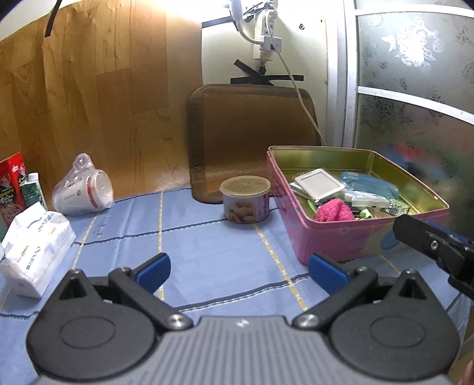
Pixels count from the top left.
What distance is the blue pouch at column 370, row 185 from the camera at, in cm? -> 42.6 cm
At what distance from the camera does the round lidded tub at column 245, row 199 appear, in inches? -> 13.9 in
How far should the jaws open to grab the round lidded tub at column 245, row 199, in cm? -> 7.7 cm
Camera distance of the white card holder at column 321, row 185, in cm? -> 41.3 cm
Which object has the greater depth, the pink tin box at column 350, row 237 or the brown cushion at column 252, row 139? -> the brown cushion
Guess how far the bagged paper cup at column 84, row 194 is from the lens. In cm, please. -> 39.7 cm
